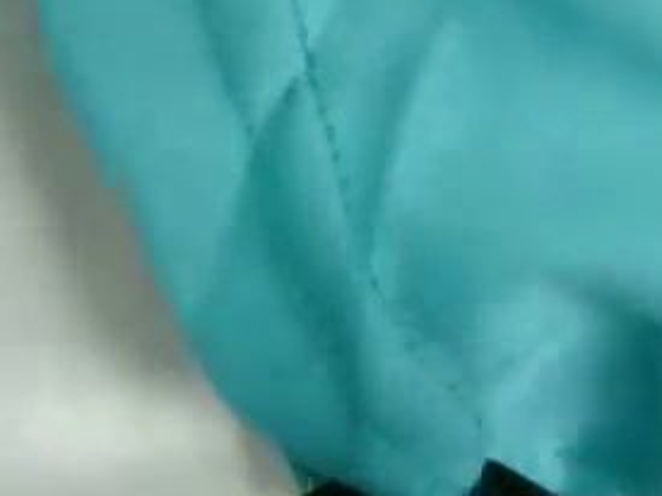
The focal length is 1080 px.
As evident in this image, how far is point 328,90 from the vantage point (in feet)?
0.37

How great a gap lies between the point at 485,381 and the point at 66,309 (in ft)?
0.16

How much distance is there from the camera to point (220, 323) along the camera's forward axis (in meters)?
0.12

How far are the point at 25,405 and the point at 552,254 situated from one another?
0.218 feet

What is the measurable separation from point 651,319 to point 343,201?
0.04m

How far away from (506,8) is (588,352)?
0.140ft

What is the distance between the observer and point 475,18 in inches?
4.38

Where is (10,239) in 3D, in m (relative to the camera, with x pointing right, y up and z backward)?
(-0.035, 0.001, -0.125)

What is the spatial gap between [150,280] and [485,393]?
41 millimetres

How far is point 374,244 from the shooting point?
4.74 inches

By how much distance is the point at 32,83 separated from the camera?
11.6 cm

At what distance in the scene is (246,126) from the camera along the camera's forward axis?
11.4cm

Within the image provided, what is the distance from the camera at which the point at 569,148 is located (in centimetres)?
11.6

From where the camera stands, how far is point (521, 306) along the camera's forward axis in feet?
0.41

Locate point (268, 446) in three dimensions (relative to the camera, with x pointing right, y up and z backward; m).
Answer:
(-0.008, -0.026, -0.141)

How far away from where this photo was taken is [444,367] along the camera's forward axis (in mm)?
127

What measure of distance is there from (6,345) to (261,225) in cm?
3.6

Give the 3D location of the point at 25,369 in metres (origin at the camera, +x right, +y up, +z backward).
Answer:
(-0.036, -0.015, -0.134)
